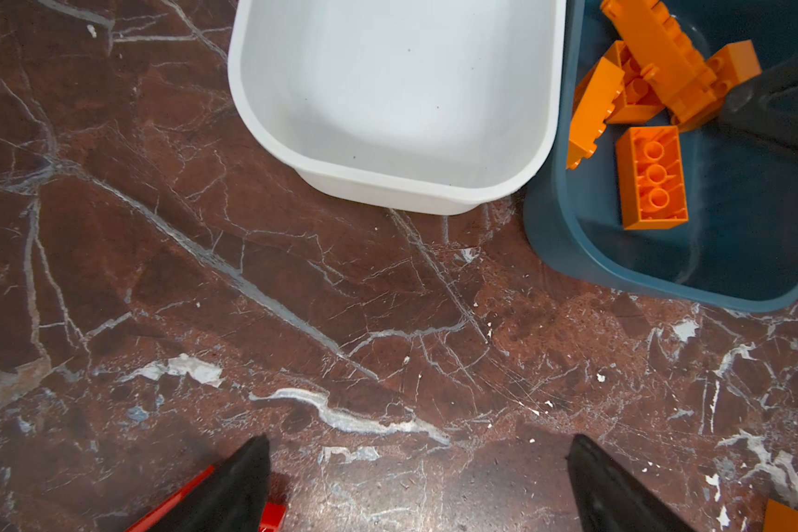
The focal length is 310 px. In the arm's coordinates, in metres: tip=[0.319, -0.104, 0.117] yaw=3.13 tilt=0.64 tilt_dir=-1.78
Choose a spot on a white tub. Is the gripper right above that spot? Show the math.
White tub: at (399, 97)
Where the gripper would land: (390, 391)
Offset right in the picture ≈ 0.004 m
Offset up in the picture ≈ 0.188 m
Picture right, in the arm's axes = (cos(yaw), sin(yaw)) = (cos(3.13), sin(3.13)) = (-1.000, 0.012)
Picture up, in the arm's axes = (-sin(yaw), cos(yaw)) = (-0.012, -1.000)
Move = offset right × picture right + offset up × picture up = 0.004 × (-1.000, 0.012) + 0.188 × (-0.012, -1.000) = (-0.006, -0.188) m
New position = tip + move = (0.319, -0.104) + (-0.006, -0.188) = (0.313, -0.292) m
Distance to move = √((-0.006)² + (-0.188)²) = 0.188 m
Lined up (within 0.02 m)? 0.188 ≥ 0.02, so no
